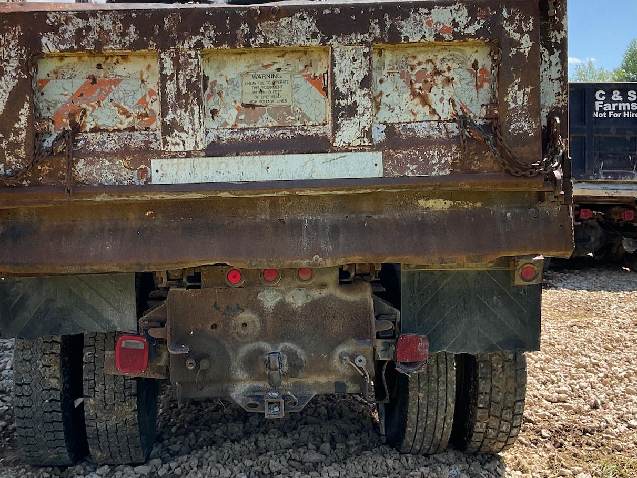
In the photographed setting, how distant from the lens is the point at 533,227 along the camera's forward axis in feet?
10.9

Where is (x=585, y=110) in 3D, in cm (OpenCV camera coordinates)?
(351, -171, 1027)

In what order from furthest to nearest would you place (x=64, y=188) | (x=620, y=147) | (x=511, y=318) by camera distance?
1. (x=620, y=147)
2. (x=511, y=318)
3. (x=64, y=188)

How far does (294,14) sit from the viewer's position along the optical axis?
10.6 ft

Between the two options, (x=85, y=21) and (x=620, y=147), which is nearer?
(x=85, y=21)

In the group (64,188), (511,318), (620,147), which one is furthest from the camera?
(620,147)

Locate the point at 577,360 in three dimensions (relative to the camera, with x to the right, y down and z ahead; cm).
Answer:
(206, 97, 624)

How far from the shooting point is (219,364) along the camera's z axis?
3.59 meters

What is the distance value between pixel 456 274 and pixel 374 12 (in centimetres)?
128

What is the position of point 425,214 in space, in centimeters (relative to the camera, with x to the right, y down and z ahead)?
(46, -11, 334)

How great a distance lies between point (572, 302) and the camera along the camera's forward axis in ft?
29.4

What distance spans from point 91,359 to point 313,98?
1.71 meters

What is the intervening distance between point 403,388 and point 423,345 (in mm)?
557

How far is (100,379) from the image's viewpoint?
3753 millimetres

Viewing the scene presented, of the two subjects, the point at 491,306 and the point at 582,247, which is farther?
the point at 582,247

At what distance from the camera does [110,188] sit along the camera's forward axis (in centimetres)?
315

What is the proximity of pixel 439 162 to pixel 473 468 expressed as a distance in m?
1.78

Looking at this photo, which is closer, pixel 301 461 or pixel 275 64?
pixel 275 64

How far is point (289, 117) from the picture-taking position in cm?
329

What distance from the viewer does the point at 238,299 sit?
356cm

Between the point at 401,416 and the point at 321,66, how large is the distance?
6.30 ft

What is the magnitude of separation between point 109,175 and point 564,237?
77.5 inches

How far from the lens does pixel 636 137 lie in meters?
10.2
